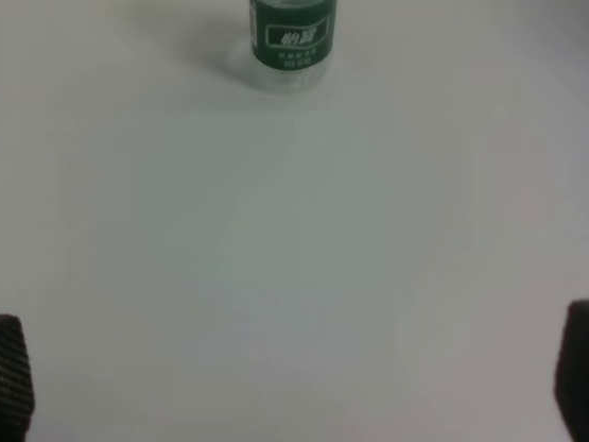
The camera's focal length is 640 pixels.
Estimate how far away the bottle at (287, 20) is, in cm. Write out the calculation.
Real size ≈ 5.6 cm
Opposite edges: (250, 20), (334, 20)
Size in the image = 334 - 250 = 84 px
Depth = focal length × real size / size in the image = 640 × 5.6 / 84 = 42.7 cm
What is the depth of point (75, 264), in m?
0.381
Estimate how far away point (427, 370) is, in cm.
34.1
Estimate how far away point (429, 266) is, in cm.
38.2
